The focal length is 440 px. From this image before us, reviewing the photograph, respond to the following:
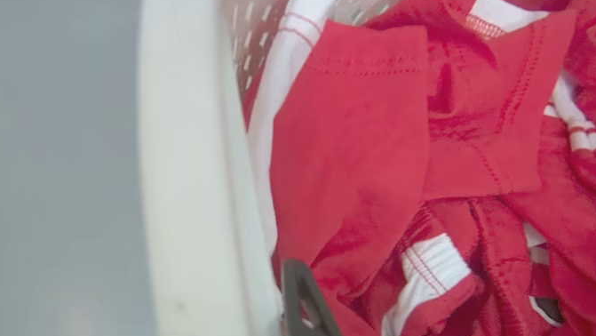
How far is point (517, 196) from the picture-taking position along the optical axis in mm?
219

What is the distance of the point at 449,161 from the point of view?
0.204 meters

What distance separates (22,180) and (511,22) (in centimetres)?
33.6

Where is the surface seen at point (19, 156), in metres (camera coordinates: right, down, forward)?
(-0.221, -0.009, 0.335)

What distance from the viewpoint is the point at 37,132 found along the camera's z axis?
33.9cm

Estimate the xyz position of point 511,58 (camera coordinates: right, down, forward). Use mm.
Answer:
(101, -51, 222)

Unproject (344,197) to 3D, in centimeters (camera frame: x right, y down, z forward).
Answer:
(1.8, 1.2, 17.6)

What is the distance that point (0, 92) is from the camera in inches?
14.14

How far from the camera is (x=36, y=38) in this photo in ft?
1.245

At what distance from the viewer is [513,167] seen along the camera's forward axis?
0.695 ft

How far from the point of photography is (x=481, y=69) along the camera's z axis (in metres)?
0.215

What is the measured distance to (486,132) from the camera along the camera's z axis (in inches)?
8.53

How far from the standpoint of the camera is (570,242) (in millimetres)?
211
